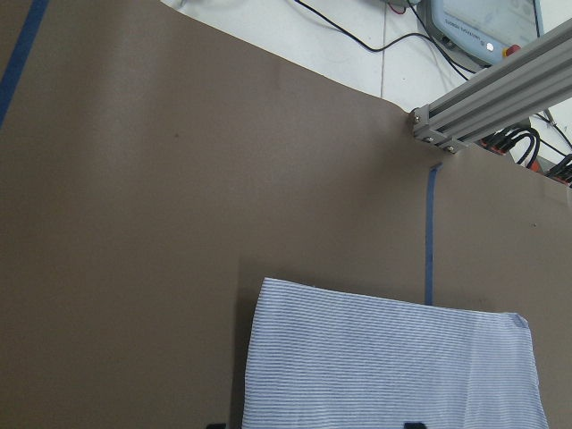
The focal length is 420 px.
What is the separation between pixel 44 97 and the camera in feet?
0.975

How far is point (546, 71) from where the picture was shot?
34.4 cm

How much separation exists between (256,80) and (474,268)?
1.021ft

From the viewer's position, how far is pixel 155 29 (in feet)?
1.151

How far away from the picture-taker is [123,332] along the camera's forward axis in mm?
285

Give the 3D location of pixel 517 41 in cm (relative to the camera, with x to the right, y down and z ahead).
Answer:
(42.7, -32.4, 76.3)

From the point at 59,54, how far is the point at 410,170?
1.131 feet

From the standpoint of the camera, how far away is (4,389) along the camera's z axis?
0.247m

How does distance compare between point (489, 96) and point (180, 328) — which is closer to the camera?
point (180, 328)

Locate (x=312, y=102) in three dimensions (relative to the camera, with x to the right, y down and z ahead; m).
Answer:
(0.026, -0.114, 0.413)

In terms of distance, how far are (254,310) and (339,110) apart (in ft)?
0.727

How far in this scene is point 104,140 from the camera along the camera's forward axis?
12.20 inches

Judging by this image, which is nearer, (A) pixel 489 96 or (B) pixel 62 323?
(B) pixel 62 323

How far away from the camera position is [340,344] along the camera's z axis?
14.27 inches

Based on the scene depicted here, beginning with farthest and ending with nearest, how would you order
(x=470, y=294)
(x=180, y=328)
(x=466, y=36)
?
(x=466, y=36), (x=470, y=294), (x=180, y=328)

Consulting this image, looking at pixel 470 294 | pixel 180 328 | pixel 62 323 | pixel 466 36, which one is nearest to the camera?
pixel 62 323

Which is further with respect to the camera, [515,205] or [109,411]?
[515,205]

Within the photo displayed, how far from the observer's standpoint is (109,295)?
0.287 meters

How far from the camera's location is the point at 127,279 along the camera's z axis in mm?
295

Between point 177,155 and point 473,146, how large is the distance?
0.368 metres

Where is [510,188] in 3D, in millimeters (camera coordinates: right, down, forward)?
(287, -37, 532)

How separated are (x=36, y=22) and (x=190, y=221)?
186 millimetres

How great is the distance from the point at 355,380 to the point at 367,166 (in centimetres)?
20.6
